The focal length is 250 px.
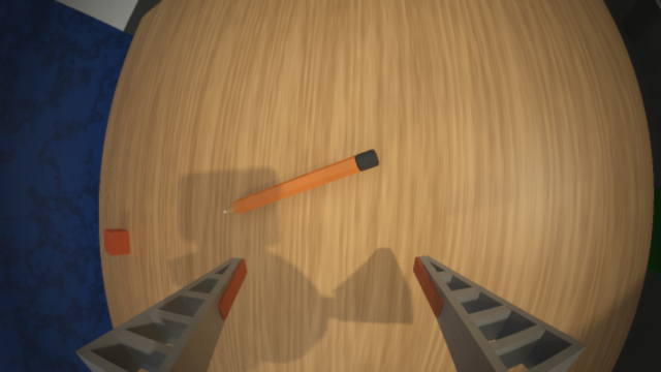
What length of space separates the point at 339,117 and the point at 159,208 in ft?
0.67

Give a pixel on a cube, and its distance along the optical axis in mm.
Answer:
(117, 242), 221 mm

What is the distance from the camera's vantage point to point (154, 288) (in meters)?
0.21

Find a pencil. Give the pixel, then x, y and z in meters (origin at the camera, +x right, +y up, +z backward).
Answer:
(307, 181), at (-0.014, 0.003, -0.144)

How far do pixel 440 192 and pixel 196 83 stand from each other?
9.17 inches

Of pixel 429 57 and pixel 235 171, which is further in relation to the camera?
pixel 235 171

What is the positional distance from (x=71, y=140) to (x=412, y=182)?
591 millimetres

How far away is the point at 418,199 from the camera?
13.0cm

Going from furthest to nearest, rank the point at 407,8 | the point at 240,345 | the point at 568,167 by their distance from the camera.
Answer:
the point at 240,345 > the point at 407,8 > the point at 568,167

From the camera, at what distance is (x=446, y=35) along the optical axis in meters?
0.13

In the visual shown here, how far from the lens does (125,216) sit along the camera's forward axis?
9.66 inches

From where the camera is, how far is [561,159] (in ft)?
0.33

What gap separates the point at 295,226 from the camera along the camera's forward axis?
0.508ft

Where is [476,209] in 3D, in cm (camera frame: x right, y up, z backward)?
(8.0, -1.3, -11.8)

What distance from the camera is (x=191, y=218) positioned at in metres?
0.19

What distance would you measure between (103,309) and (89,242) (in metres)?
0.16

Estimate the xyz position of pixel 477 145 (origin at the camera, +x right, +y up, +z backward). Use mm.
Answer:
(83, 23, -120)

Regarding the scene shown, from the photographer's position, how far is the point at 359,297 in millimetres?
138
